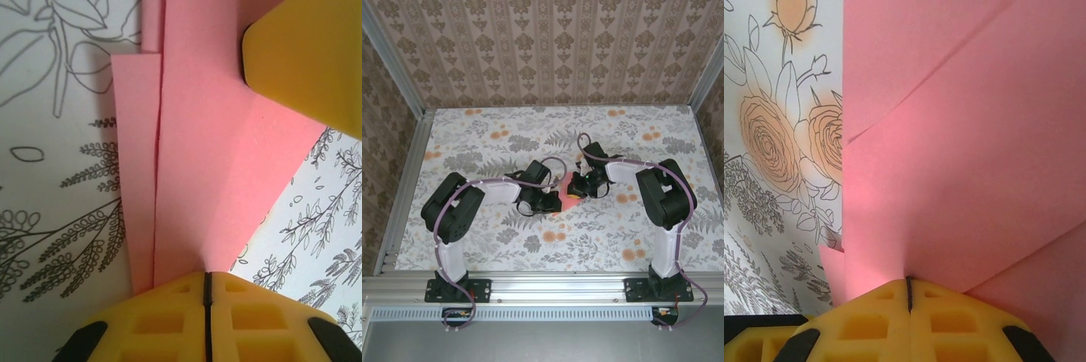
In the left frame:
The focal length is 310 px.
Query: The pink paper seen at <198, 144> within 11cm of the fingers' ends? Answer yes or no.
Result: Yes.
